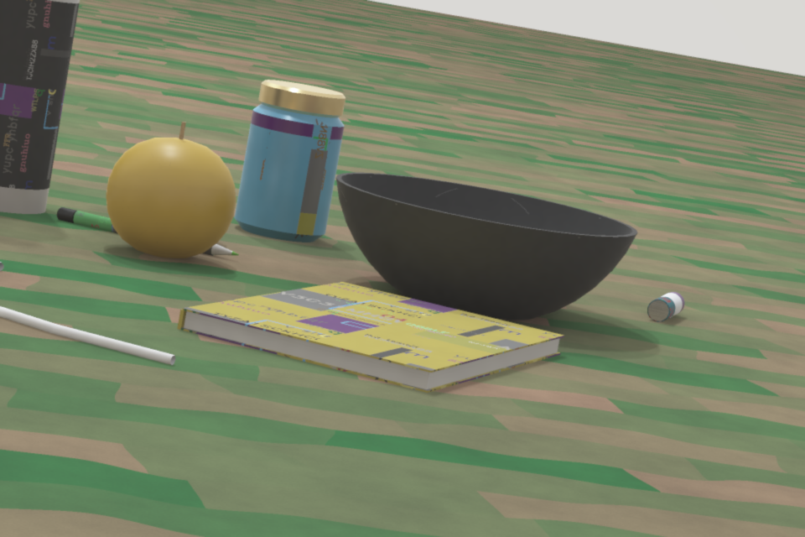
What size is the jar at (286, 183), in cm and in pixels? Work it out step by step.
True span ≈ 9.9 cm
Opposite edges: (277, 238), (304, 85)
Apparent span = √((304 − 277)² + (238 − 85)²) = 155 px
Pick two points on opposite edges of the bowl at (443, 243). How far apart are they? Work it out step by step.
True span ≈ 15.2 cm
Opposite edges: (347, 224), (605, 276)
Apparent span = √((605 − 347)² + (276 − 224)²) = 263 px
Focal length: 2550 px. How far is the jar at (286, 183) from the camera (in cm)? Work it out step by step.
Depth = focal length × true span ÷ apparent span = 2550 × 9.9 ÷ 155 = 162.9 cm
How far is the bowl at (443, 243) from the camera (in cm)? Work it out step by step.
Depth = focal length × true span ÷ apparent span = 2550 × 15.2 ÷ 263 = 147.4 cm
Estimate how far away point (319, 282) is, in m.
1.487
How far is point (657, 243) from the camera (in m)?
2.008
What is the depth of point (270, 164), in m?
1.627
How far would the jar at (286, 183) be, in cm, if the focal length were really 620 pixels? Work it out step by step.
Depth = focal length × true span ÷ apparent span = 620 × 9.9 ÷ 155 = 39.6 cm
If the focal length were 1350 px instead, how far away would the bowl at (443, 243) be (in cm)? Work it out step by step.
Depth = focal length × true span ÷ apparent span = 1350 × 15.2 ÷ 263 = 78.0 cm
